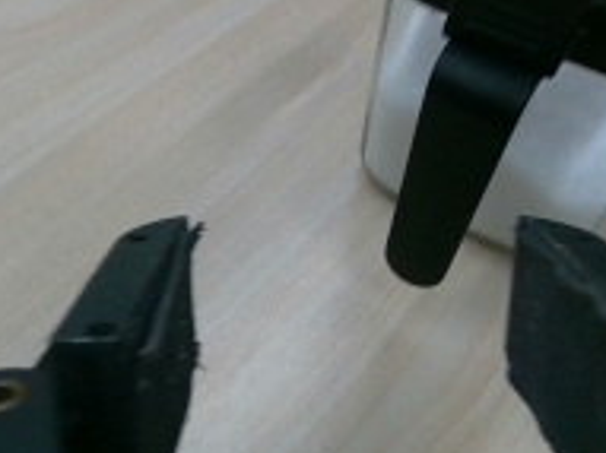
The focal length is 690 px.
Who's closer to the camera, the spot at (x=388, y=375) or the spot at (x=407, y=172)? the spot at (x=407, y=172)
Which one is farther, camera-wise: the spot at (x=115, y=277) or the spot at (x=77, y=178)? the spot at (x=77, y=178)
Which is the more faraway one, the spot at (x=160, y=267) or the spot at (x=80, y=121)? the spot at (x=80, y=121)
Please give distance of the spot at (x=80, y=121) from the spot at (x=77, y=178). I need it in millimeters. about 24 mm
How far from the camera would you say the spot at (x=566, y=201) is? I need it in millimeters. about 174 mm
how far between the spot at (x=407, y=172) and the spot at (x=160, y=267)
I need it in millimeters. about 75 mm
Quick check: how far is the spot at (x=388, y=375) from the spot at (x=115, y=277)? I need it in millimeters. about 103 mm
